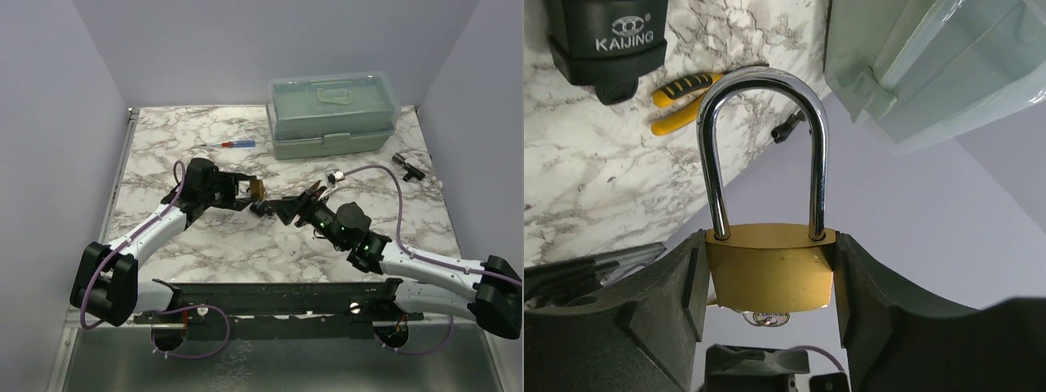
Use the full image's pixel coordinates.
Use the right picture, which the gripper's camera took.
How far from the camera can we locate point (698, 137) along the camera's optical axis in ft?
0.369

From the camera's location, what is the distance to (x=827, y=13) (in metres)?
0.391

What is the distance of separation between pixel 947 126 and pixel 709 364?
35.4 cm

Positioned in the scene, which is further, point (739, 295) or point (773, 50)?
point (773, 50)

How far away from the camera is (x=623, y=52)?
0.546 ft

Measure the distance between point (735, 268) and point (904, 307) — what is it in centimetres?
8.3

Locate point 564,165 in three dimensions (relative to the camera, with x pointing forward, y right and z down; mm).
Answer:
(253, -178, -28)

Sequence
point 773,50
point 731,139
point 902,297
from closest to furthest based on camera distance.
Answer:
point 902,297
point 773,50
point 731,139

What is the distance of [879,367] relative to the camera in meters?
0.073

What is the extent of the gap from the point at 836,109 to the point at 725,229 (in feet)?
2.453

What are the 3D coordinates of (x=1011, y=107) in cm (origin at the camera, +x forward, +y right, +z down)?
(26.7, 18.9, -7.8)

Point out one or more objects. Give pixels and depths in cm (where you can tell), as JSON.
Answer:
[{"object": "brass padlock", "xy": [768, 270], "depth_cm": 13.1}, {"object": "key", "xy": [766, 318]}]

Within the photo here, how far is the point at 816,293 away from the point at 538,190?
246 millimetres

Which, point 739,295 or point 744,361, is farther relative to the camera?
point 744,361

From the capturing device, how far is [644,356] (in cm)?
7.3

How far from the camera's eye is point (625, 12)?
15.0 cm

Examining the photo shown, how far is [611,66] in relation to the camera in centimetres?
16.6

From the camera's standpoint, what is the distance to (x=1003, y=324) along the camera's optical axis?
0.118 feet
